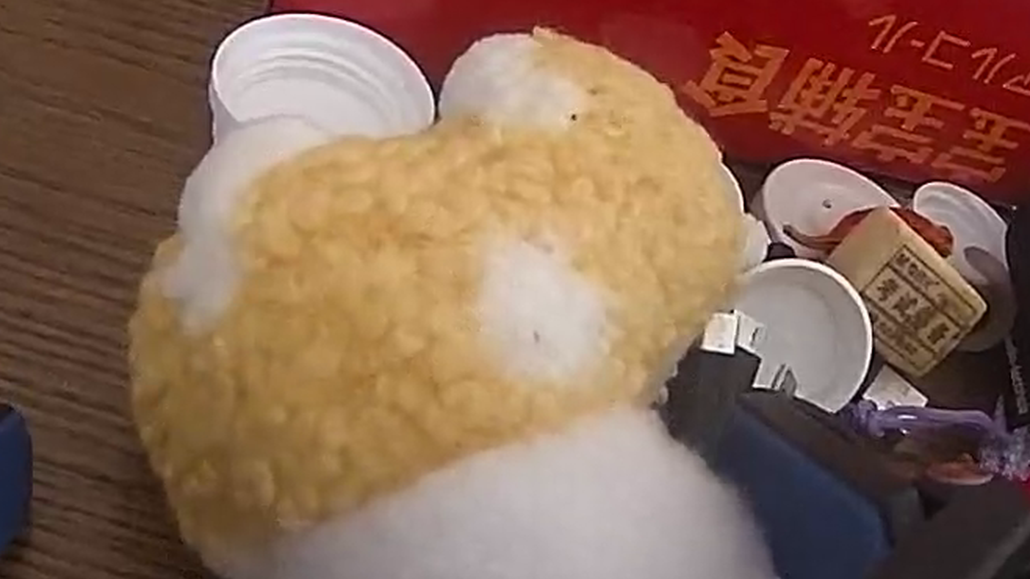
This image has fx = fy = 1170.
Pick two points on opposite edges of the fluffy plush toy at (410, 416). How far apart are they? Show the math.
Physical size ≈ 6.0 cm
Edges: (144, 442), (660, 392)
Size in the image = √((660 − 144)² + (442 − 392)²) = 518 px
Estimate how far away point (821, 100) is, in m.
0.235
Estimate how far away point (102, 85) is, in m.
0.226
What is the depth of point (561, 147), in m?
0.150
